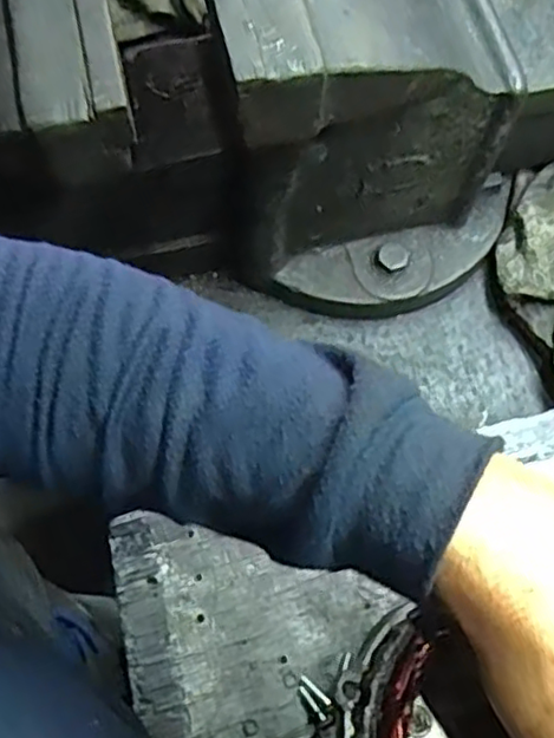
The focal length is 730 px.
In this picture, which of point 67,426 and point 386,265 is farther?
point 386,265

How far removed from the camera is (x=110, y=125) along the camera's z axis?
34.9cm

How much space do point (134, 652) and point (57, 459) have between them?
11.08 inches

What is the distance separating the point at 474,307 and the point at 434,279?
0.168 ft

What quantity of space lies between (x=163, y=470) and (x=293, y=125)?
22.0cm

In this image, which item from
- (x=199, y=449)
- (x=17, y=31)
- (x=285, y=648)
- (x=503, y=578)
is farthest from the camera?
(x=285, y=648)

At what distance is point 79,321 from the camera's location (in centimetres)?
24.9

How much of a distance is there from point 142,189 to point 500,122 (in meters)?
0.24

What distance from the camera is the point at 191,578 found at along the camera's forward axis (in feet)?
1.66

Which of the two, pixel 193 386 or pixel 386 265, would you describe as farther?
pixel 386 265

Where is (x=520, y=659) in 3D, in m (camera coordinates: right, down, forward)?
(0.064, 0.077, 0.200)

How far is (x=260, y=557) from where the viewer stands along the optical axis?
510 mm

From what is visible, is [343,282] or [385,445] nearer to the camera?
[385,445]

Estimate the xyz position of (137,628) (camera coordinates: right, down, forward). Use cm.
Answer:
(-9.4, 17.3, 49.4)

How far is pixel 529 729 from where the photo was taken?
19.9 cm

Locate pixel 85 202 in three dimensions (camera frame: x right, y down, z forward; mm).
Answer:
(-127, -111, 479)

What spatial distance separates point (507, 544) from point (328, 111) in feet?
0.85

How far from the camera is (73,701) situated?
14.01 inches

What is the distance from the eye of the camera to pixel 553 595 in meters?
0.20

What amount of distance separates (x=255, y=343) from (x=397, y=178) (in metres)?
0.30

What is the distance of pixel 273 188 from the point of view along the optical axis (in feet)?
1.53

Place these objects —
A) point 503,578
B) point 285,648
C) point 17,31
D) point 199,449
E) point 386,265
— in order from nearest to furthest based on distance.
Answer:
point 503,578 < point 199,449 < point 17,31 < point 285,648 < point 386,265

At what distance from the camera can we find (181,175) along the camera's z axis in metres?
0.48
